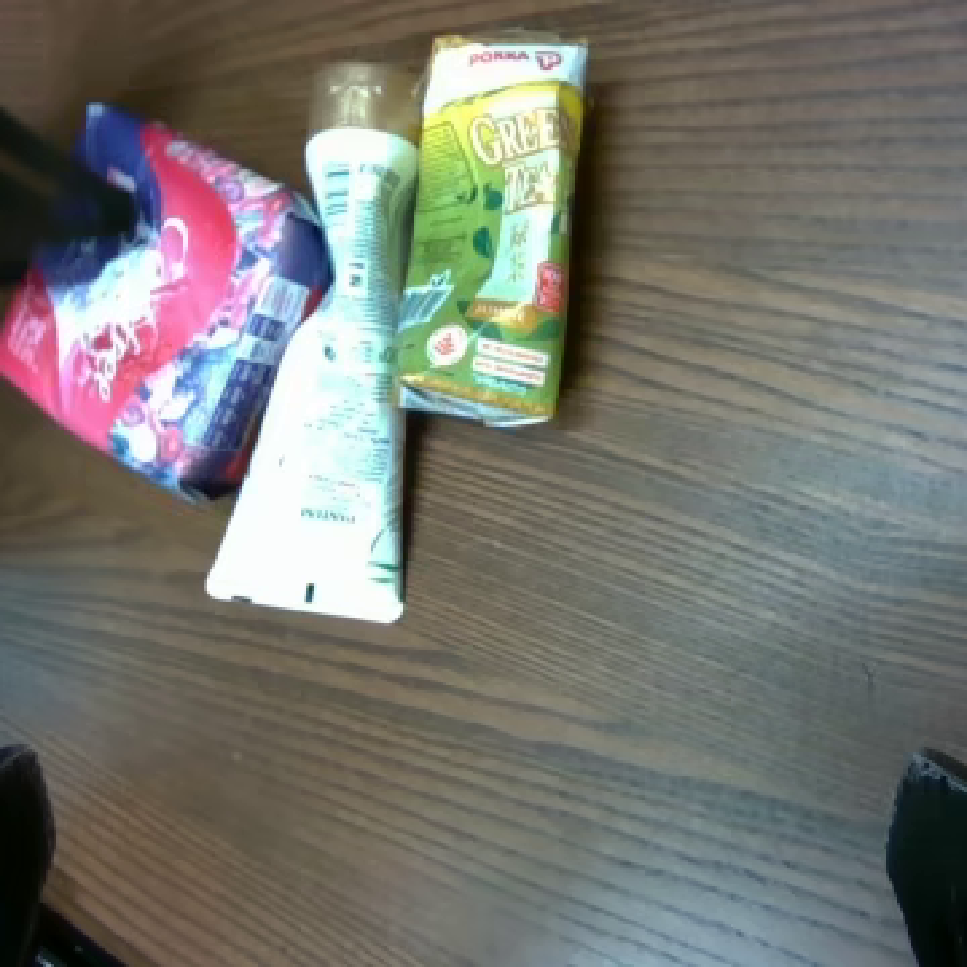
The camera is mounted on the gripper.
The packet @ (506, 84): which way does the cream tube have to move to get there, right or left? -> right
Which vertical direction in the image is the packet from the cream tube? Answer up or down. -> up
